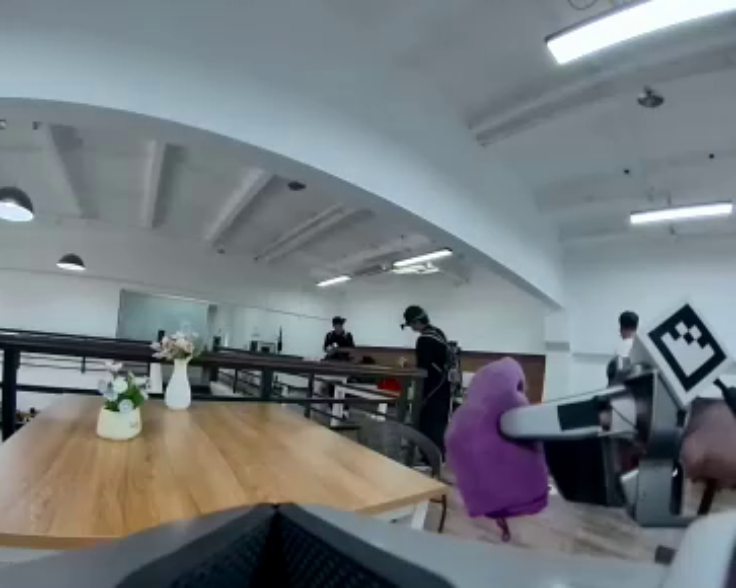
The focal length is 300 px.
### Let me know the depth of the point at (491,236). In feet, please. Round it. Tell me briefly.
I'd estimate 11 feet.

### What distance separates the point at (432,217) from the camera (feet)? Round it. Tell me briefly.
About 8 feet from the camera.

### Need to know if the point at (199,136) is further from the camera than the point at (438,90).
no

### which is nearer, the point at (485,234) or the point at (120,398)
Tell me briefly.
Closer: the point at (120,398)

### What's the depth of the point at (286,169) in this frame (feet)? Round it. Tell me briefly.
Roughly 6 feet.

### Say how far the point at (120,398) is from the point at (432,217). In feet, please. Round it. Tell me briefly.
They're about 8 feet apart.

